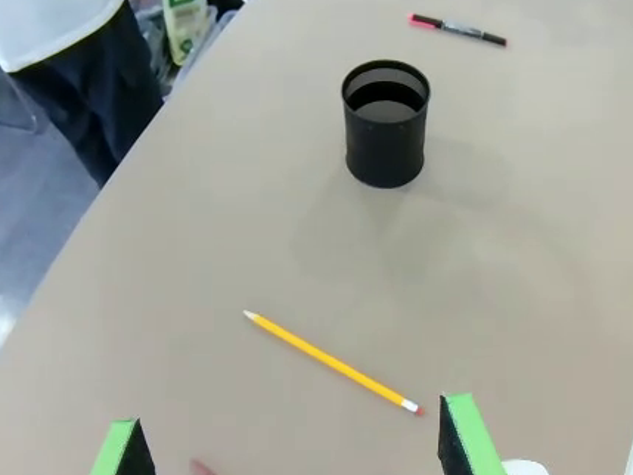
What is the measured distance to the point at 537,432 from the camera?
408mm

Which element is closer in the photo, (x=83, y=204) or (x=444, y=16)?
(x=444, y=16)

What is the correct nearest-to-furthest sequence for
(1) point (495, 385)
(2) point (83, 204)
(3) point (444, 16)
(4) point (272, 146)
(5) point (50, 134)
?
(1) point (495, 385), (4) point (272, 146), (3) point (444, 16), (2) point (83, 204), (5) point (50, 134)

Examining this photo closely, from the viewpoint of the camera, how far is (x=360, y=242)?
51.7 cm

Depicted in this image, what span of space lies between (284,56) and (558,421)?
0.524m

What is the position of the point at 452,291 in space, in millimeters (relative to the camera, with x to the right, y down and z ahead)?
(125, 48, 482)

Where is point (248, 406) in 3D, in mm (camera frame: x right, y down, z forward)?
(-58, 146, 446)

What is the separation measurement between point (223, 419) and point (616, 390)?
1.157 feet

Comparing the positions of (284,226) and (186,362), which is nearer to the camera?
(186,362)

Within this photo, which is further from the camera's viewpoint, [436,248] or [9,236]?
[9,236]

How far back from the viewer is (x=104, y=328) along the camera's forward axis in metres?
0.495

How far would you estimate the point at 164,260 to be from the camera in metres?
0.528

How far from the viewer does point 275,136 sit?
23.46 inches

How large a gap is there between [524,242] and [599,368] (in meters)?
0.142

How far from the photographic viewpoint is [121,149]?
1.248 metres

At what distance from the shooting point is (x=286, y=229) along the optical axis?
533mm

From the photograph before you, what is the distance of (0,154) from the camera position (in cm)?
199.1

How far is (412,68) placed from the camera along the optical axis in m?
0.494

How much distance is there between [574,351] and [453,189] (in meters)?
0.202

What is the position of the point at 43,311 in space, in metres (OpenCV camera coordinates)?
(-0.287, 0.076, 0.511)

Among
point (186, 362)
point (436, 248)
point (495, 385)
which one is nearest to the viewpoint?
point (495, 385)

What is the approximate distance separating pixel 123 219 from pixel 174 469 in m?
0.276

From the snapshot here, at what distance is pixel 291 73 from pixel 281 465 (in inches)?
17.88
